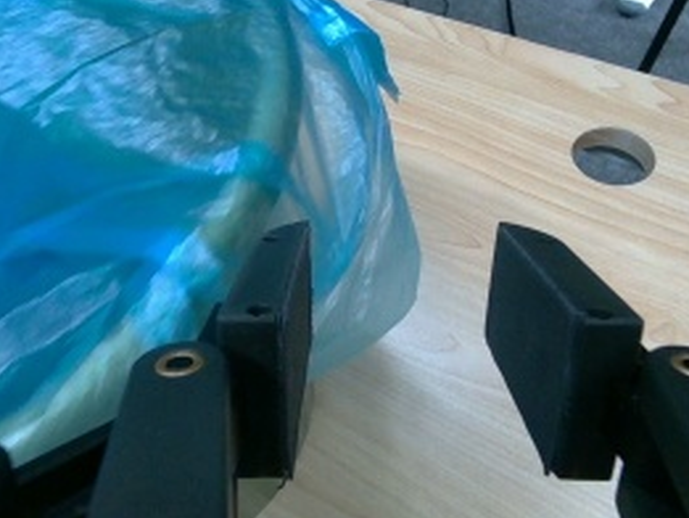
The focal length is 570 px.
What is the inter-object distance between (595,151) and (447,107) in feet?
0.337

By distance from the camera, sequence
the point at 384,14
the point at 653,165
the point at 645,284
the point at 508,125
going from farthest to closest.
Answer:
the point at 384,14 → the point at 508,125 → the point at 653,165 → the point at 645,284

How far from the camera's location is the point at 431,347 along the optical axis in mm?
304

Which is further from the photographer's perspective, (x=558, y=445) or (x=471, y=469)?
(x=471, y=469)

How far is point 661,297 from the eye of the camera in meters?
0.304

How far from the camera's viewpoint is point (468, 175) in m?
0.365

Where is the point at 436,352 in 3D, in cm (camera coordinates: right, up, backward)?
(4.8, -4.9, -30.1)

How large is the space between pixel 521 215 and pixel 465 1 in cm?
130.6

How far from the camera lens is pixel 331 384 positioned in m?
0.299

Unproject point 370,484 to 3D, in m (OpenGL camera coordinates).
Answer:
(0.012, -0.105, -0.269)

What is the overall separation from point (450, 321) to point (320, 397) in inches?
3.16

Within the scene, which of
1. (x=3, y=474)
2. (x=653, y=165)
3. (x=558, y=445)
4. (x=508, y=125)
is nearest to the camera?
(x=3, y=474)

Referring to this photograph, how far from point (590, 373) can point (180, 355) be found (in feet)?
0.171

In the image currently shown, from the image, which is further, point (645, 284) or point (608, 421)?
point (645, 284)

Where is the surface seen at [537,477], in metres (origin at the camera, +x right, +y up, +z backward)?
(0.088, -0.099, -0.263)

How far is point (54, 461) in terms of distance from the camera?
2.54 inches

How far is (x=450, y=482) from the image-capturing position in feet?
0.873

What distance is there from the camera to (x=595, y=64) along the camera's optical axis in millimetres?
408

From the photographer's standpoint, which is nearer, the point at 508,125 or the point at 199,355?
the point at 199,355

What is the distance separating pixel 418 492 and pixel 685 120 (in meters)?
0.293

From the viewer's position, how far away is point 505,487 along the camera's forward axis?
0.859ft

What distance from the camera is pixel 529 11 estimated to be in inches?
55.38
